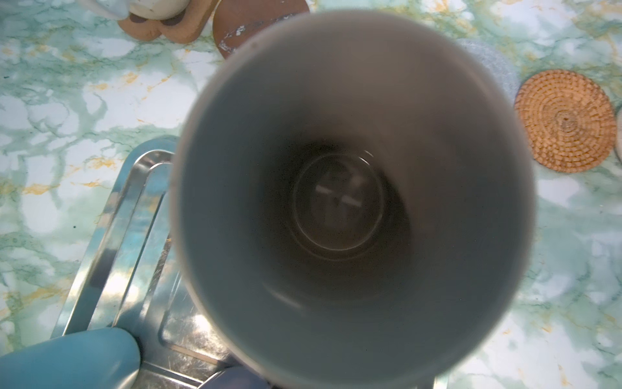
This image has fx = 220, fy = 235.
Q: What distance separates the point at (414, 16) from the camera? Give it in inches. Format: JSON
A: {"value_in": 10.0}
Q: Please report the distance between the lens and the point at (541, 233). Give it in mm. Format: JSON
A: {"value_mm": 219}
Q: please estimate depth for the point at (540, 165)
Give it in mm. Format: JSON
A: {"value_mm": 229}
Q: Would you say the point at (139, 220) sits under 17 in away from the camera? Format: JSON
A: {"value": true}
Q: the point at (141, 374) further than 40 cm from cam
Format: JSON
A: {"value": false}
